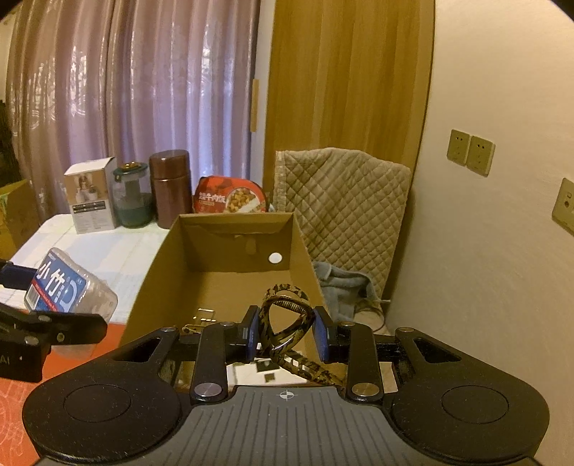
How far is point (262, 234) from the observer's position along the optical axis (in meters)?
0.492

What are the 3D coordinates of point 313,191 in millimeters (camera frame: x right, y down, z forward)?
(76, -158, 731)

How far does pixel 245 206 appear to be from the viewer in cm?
64.4

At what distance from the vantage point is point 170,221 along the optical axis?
658 mm

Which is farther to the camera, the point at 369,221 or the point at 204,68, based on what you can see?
the point at 204,68

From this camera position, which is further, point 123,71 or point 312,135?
point 123,71

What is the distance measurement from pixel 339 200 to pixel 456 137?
39.8 centimetres

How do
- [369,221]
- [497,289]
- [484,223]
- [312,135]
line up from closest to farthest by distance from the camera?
[497,289]
[484,223]
[312,135]
[369,221]

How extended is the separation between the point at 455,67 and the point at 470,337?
758 millimetres

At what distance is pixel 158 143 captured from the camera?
1.370 metres

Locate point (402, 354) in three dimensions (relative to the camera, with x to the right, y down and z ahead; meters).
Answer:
(0.038, 0.034, 0.076)

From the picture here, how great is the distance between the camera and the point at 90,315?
12.3cm

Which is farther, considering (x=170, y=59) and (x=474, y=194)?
(x=170, y=59)

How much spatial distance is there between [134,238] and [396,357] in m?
0.690

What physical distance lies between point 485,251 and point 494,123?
12.58 inches

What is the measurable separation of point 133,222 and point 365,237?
683 mm

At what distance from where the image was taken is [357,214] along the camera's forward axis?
30.55 inches

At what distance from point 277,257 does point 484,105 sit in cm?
64.3

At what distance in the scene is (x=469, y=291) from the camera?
0.587 meters

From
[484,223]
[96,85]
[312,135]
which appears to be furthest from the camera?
[96,85]

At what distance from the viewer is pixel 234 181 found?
64.0 centimetres

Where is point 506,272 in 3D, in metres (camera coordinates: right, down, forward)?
(0.507, 0.054, 0.464)

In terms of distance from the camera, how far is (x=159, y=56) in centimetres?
108.9
